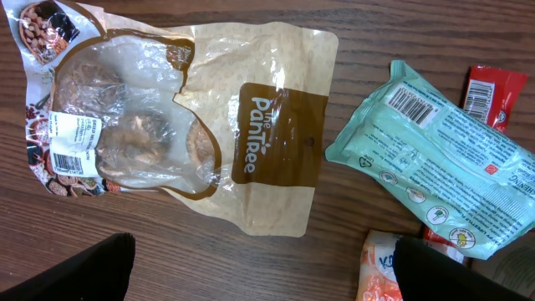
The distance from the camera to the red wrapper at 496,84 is 7.0 inches.
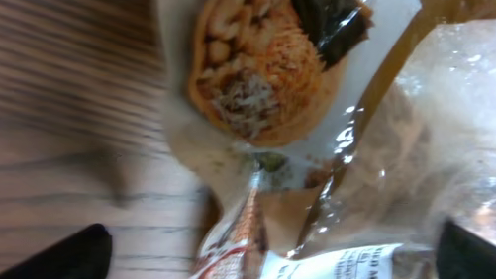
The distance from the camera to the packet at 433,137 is 3.7 inches.
